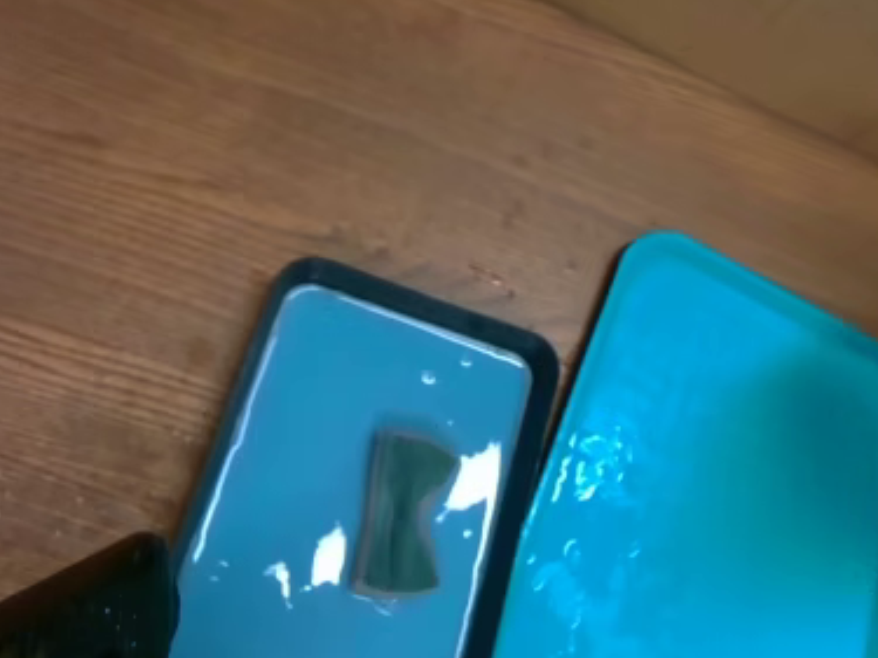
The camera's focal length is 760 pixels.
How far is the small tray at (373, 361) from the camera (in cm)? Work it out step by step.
Real span ~ 19.3 cm
Opposite edges: (203, 480), (512, 558)
Span in pixels = sqrt((512 - 203)**2 + (558 - 480)**2) = 319 px
Distance from the camera = focal length * real span / span in pixels = 760 * 19.3 / 319 = 46.0 cm
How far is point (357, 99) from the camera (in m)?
0.546
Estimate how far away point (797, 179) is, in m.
0.677
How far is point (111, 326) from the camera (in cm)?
44.7
